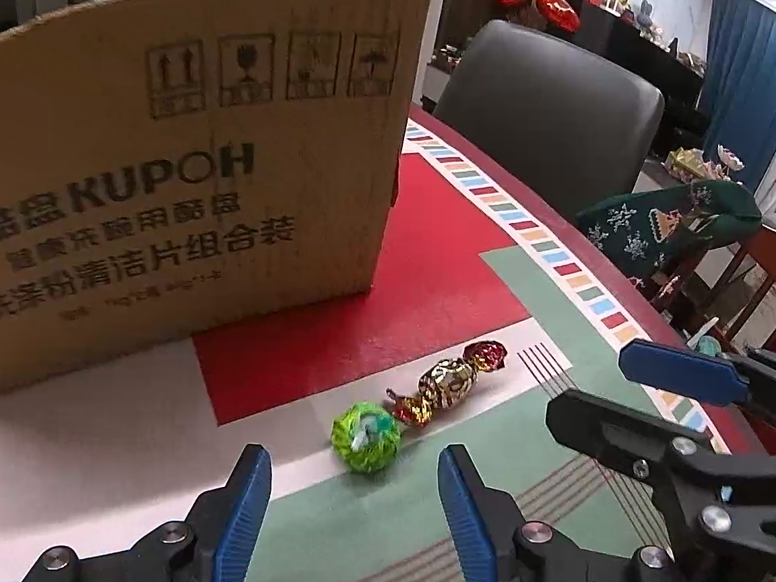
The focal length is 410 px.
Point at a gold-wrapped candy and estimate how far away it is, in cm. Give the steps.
Position in the image: (447, 382)
Edge pixels: (438, 362), (460, 401)
Apparent span = √((460 − 438)² + (401 − 362)²) = 45 px
Physical span ≈ 1.9 cm
Depth = focal length × physical span ÷ apparent span = 410 × 1.9 ÷ 45 = 17.3 cm
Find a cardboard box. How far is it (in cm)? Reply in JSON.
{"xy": [110, 178], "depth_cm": 10.9}
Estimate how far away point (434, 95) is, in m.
2.067
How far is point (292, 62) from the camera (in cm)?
10.5
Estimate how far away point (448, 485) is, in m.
0.108
